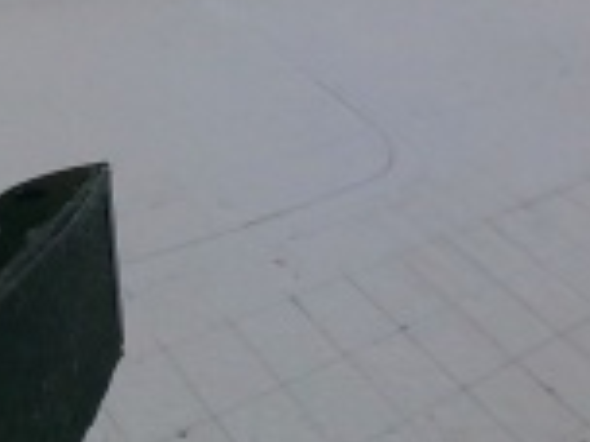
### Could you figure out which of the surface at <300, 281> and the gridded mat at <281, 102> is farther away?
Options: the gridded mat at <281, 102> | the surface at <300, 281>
the gridded mat at <281, 102>

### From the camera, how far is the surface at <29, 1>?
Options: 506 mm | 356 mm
356 mm

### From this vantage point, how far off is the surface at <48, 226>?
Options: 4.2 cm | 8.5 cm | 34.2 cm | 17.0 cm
8.5 cm

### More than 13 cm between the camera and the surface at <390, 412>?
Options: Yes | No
Yes

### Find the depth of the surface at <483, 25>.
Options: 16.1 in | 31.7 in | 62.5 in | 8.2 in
16.1 in

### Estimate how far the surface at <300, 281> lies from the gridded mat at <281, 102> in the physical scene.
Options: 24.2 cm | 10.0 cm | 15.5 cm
10.0 cm

